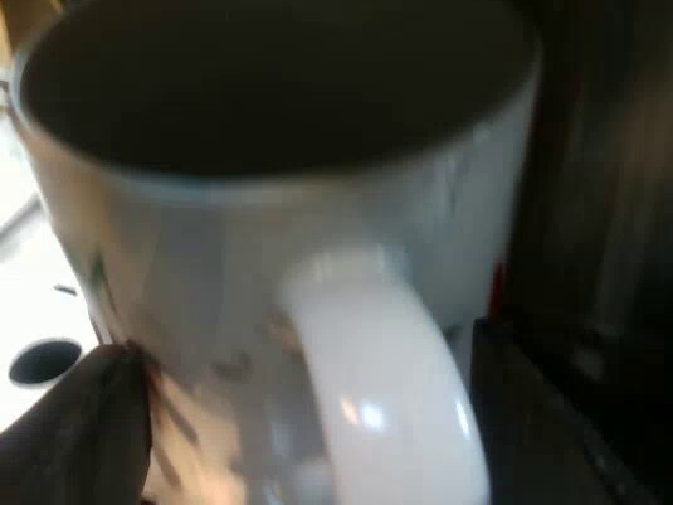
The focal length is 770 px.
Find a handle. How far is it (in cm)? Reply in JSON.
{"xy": [398, 419], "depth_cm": 8.8}
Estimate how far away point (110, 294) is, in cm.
11.6
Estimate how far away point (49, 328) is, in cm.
21.0
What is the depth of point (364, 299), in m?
0.098
